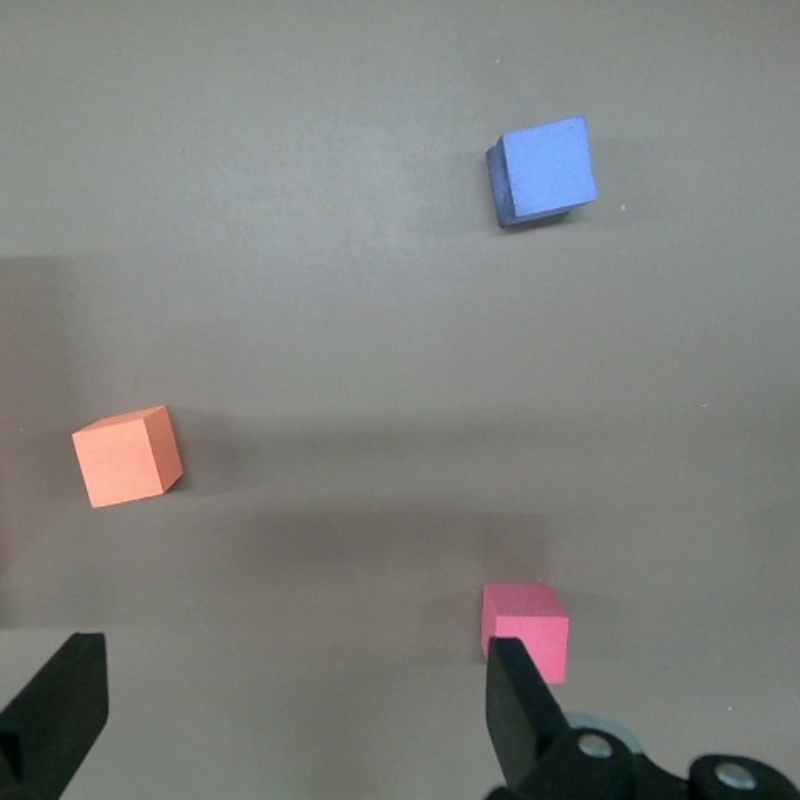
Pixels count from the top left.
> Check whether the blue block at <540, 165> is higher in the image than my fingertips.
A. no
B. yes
B. yes
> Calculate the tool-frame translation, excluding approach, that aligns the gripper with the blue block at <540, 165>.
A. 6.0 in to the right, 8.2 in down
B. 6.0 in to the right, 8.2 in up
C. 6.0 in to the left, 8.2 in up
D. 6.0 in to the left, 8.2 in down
B. 6.0 in to the right, 8.2 in up
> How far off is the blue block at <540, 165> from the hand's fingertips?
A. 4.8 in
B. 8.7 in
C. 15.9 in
C. 15.9 in
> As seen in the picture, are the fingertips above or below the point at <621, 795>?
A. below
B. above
B. above
